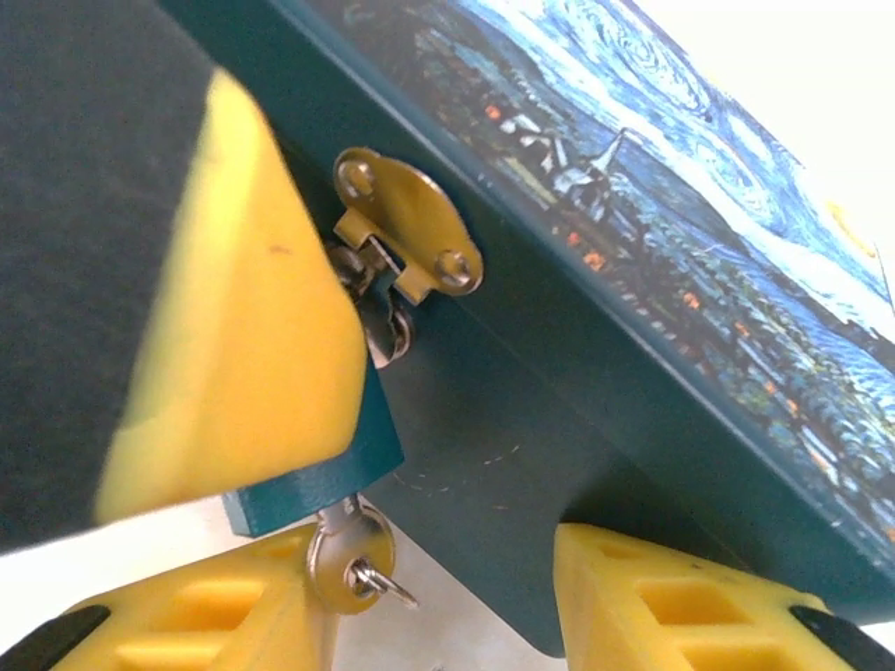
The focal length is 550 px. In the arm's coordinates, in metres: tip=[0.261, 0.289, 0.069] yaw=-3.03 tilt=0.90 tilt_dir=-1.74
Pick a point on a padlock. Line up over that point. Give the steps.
Padlock: pixel (319, 482)
Going straight down, the gripper lands at: (373, 557)
Gap right in the picture ~ -0.025 m
Gap up in the picture ~ 0.007 m
Picture right, in the arm's axes = (cos(yaw), sin(yaw)) = (cos(-3.03), sin(-3.03)) = (-0.994, -0.111)
Picture up, in the arm's axes = (-sin(yaw), cos(yaw)) = (0.111, -0.994)
Move = gap right * picture right + gap up * picture up = -0.025 * (-0.994, -0.111) + 0.007 * (0.111, -0.994) = (0.026, -0.004) m
Target = tip + move = (0.261, 0.289) + (0.026, -0.004) = (0.287, 0.285) m
Distance to move = sqrt(0.026**2 + (-0.004)**2) = 0.026 m
Lined up before moving (within 0.02 m)? 0.026 >= 0.02, so no
